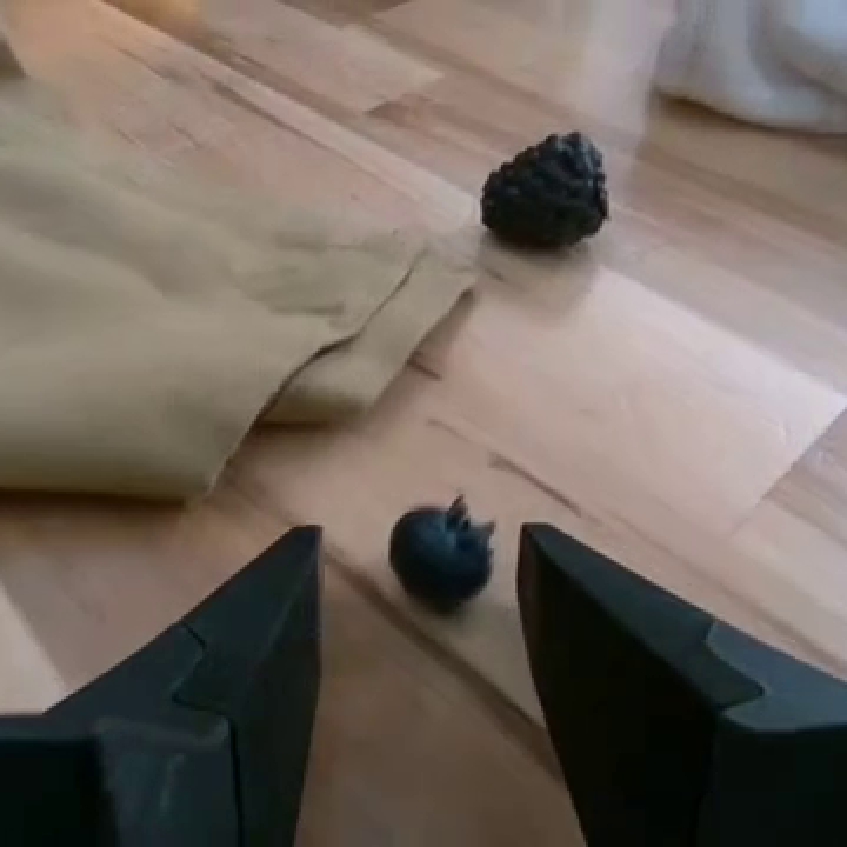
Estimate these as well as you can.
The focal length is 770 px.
1. Against the dark blackberry, is the small dark berry nearer to or farther from the camera? Reply closer or farther. Answer in JSON.
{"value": "closer"}
2. If you start at the dark blackberry and move toward the small dark berry in the picture, do you go down or up? Answer in JSON.
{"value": "down"}
3. Considering only width, is the small dark berry too wide to pass between fingers opened to 1.1in? Answer in JSON.
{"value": false}
